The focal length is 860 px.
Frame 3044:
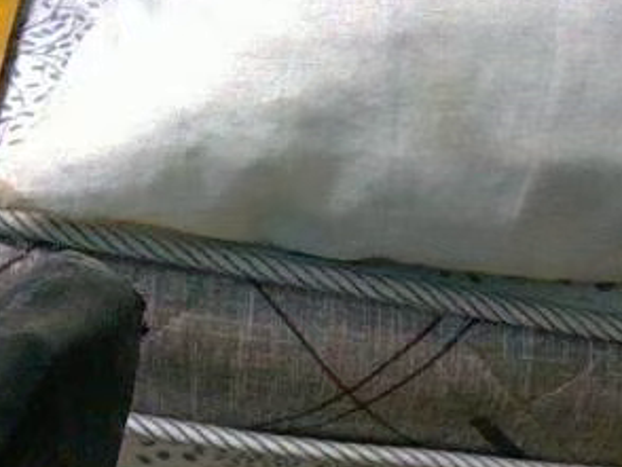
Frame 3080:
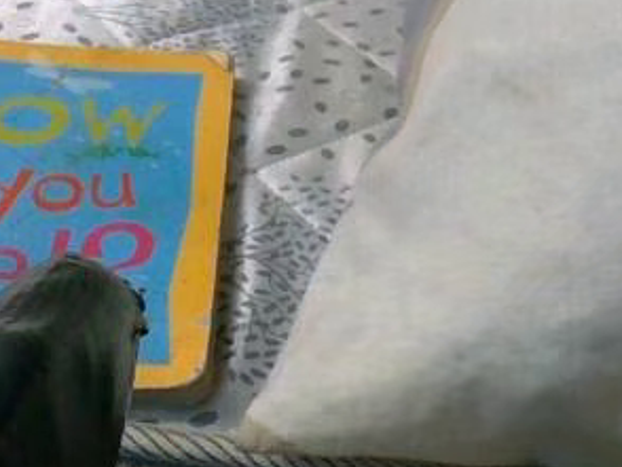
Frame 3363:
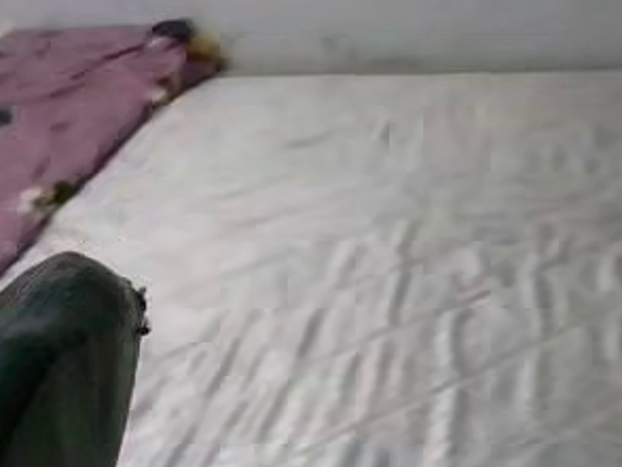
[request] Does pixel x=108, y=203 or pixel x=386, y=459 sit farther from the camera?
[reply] Pixel x=108, y=203 is deeper.
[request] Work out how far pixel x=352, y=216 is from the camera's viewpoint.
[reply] Maybe 102.6 cm.
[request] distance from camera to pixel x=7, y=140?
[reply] It's 131.2 cm away.
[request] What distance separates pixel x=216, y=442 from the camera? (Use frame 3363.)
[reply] The depth is 69.4 cm.
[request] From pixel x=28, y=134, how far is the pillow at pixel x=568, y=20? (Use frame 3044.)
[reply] Somewhere around 15.6 cm.
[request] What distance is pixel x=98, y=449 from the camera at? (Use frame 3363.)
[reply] The depth is 8.6 cm.
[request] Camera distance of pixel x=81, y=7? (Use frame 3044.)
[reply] Close to 34.2 cm.
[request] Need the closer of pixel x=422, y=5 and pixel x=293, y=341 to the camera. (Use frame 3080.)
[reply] Pixel x=293, y=341, by the look of it.
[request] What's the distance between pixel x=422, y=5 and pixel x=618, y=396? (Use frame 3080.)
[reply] It's about 16.3 cm.
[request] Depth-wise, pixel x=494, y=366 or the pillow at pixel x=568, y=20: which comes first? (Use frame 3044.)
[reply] The pillow at pixel x=568, y=20 is in front.
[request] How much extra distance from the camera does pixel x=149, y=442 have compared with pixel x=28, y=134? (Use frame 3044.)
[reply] Pixel x=149, y=442 is 6.1 cm farther back.
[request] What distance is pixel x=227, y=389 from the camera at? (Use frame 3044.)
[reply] Roughly 28.9 cm from the viewpoint.
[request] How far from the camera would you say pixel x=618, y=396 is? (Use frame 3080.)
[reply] Roughly 20.1 cm.
